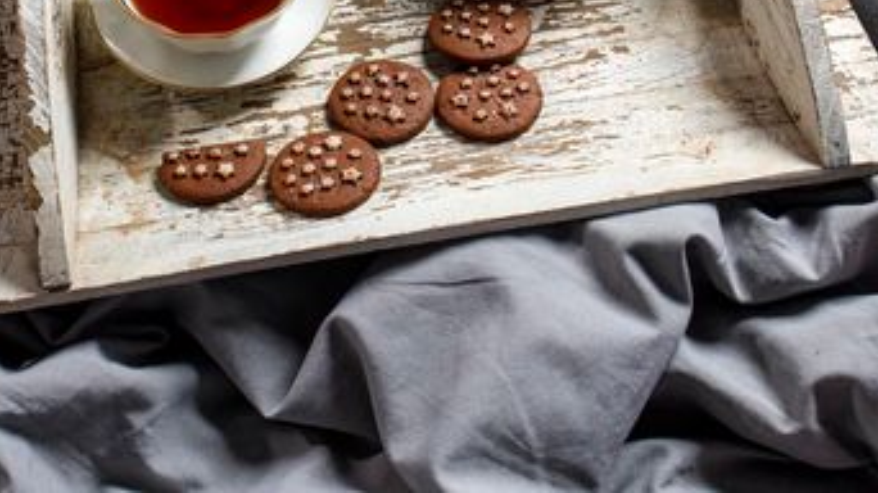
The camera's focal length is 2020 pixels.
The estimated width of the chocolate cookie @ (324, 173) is 56 millimetres.
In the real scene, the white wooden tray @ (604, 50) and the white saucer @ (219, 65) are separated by 202 millimetres, point to point.
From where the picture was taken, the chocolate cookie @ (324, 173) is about 1004 millimetres away.
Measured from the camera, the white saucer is 1037 millimetres away.
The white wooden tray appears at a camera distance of 1057 millimetres.
